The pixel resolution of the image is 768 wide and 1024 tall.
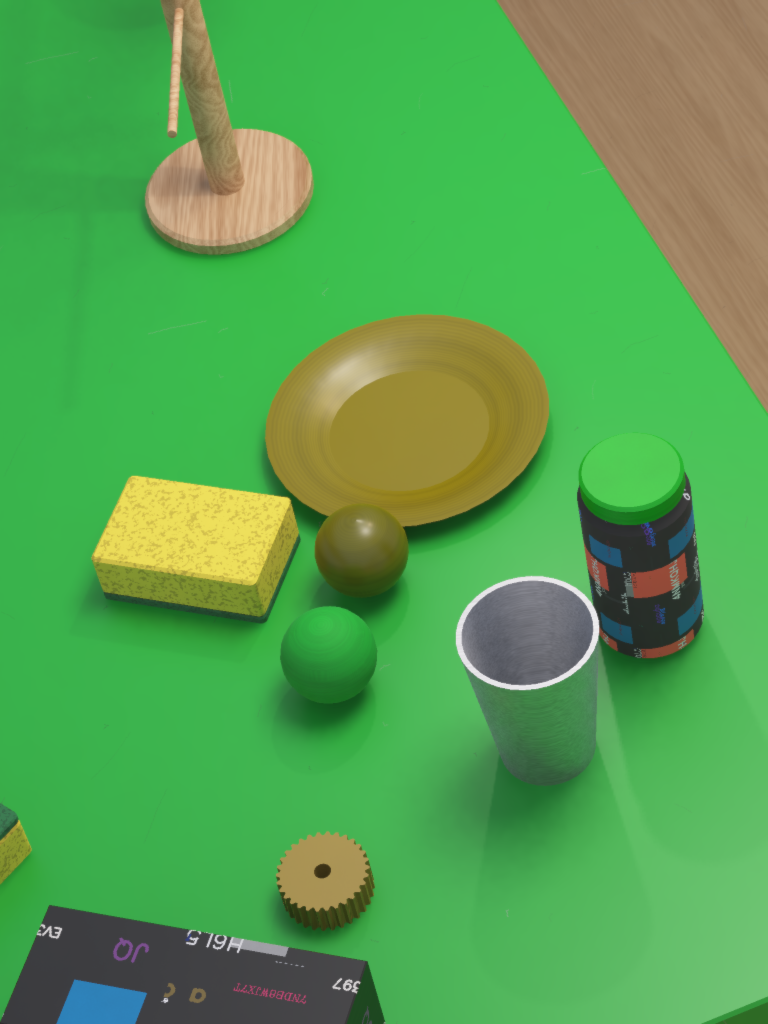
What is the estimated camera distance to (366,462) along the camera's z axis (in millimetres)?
1796

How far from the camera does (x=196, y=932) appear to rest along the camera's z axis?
1.51 metres

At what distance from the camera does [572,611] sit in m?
1.58

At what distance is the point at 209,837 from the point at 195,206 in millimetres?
515

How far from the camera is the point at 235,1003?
147.6cm

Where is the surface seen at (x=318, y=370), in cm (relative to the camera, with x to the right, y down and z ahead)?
(-4.2, -9.1, 184.2)

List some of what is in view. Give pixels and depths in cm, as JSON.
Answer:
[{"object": "ball", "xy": [328, 654], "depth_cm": 164.0}]

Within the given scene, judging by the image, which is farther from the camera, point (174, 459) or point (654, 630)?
point (174, 459)

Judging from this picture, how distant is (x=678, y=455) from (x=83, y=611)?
399 mm

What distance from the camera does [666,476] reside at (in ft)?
5.17

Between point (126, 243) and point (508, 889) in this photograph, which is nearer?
point (508, 889)

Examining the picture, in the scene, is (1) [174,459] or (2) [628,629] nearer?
(2) [628,629]

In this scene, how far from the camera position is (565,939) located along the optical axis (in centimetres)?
155.2

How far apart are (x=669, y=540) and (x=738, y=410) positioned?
0.22 m

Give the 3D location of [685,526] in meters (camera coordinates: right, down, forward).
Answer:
(0.168, 0.008, 1.594)

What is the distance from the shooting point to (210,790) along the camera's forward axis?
165.3 cm

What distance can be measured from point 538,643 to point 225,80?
627mm

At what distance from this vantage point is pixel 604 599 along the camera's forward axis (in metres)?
1.64
